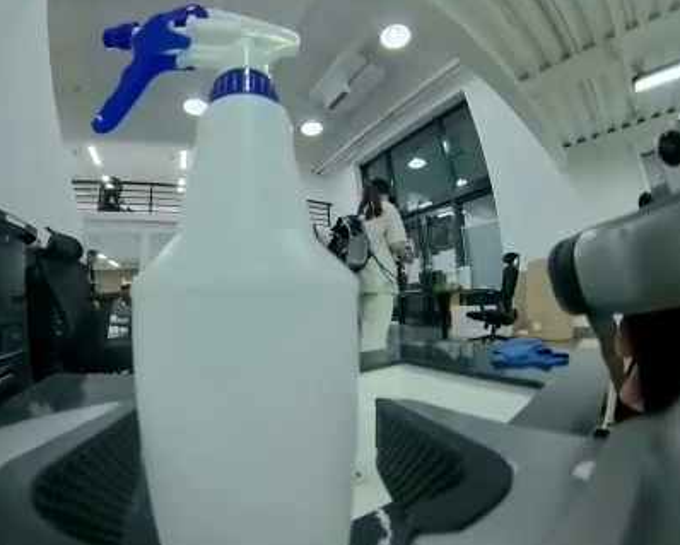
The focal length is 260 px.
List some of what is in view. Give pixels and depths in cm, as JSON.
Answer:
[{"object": "bottle", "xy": [243, 357], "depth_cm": 5.8}]

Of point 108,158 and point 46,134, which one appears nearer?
point 46,134

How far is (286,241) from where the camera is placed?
0.08 metres

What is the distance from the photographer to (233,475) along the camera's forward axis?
0.05 metres

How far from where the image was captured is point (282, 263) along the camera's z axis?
6.8 cm

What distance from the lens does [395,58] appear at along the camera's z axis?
14.323 ft

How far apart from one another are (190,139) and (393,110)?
189.78 inches

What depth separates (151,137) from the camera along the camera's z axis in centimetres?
479.2

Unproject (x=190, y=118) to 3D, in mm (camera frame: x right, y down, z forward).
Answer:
(-3235, -3665, 4782)

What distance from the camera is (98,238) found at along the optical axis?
3.85 m

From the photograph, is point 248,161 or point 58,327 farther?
point 58,327

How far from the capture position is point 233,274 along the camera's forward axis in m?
0.06

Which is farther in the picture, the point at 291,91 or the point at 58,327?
the point at 291,91

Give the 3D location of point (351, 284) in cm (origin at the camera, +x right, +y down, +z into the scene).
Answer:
(0.4, 0.4, 8.6)

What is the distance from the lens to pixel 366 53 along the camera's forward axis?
13.703 ft

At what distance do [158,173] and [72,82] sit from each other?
10.695ft

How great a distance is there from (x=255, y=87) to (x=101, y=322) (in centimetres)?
123.4

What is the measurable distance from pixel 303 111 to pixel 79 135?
18.440 ft
